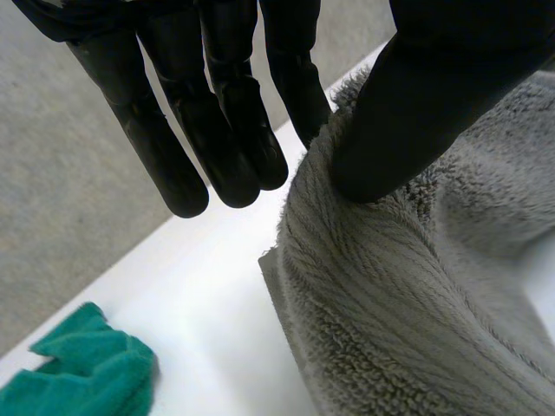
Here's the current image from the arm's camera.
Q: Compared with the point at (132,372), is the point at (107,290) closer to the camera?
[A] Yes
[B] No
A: B
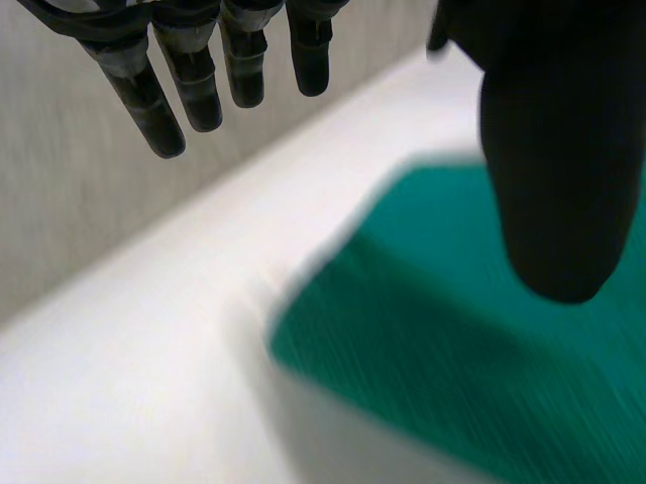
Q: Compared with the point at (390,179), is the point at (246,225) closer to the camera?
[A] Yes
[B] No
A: B
